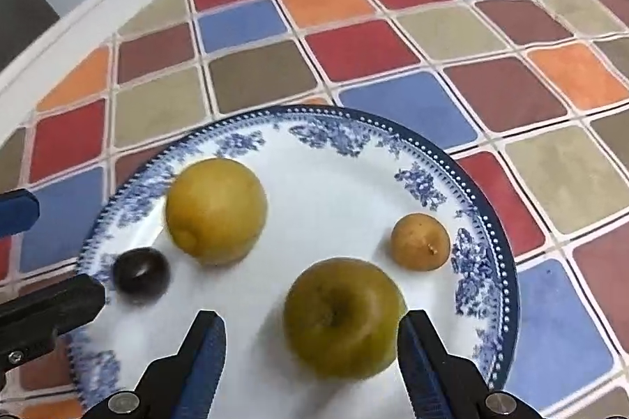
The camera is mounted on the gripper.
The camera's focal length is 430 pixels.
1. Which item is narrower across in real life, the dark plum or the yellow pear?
the dark plum
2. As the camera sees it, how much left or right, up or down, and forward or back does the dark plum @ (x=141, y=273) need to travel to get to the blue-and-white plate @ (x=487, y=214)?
right by 0.164 m, up by 0.027 m, forward by 0.009 m
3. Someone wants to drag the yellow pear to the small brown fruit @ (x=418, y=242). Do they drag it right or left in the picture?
right
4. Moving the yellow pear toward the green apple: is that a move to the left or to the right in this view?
right
